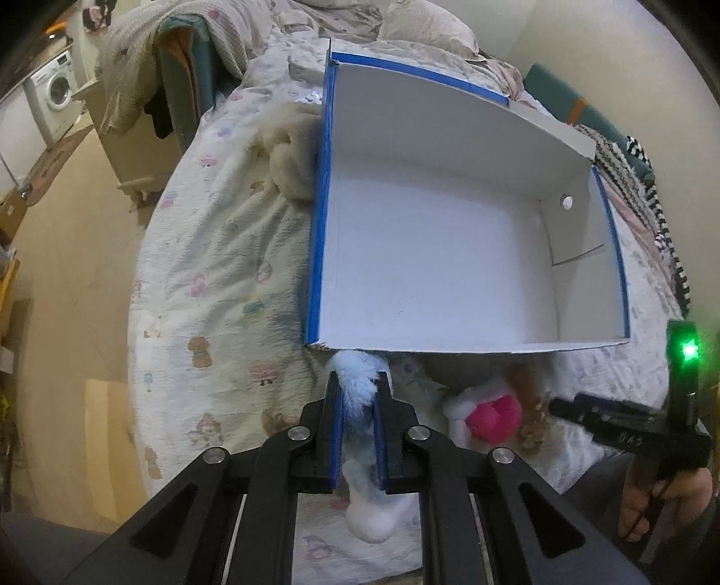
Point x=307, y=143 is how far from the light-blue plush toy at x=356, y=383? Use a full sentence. The real-world distance between the light-blue plush toy at x=356, y=383 and point x=307, y=143 is approximately 25.5 cm.
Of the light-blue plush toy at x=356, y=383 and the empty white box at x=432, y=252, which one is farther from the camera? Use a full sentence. Between the empty white box at x=432, y=252 and the light-blue plush toy at x=356, y=383, the greater distance from the camera belongs to the empty white box.
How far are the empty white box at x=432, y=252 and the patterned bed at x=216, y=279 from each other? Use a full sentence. From the empty white box at x=432, y=252 to the patterned bed at x=216, y=279 it is 22.3 cm.
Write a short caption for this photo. A gripper reaches for a soft toy beside an empty box on a bed.
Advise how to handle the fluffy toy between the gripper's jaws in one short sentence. Close the jaws gently around its soft body and lift it slowly so it doesn't slip out.
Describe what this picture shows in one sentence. A black two-fingered gripper is around a light-blue plush toy on a bed with patterned sheets, next to an open, empty white box with blue edges and a few other soft toys.
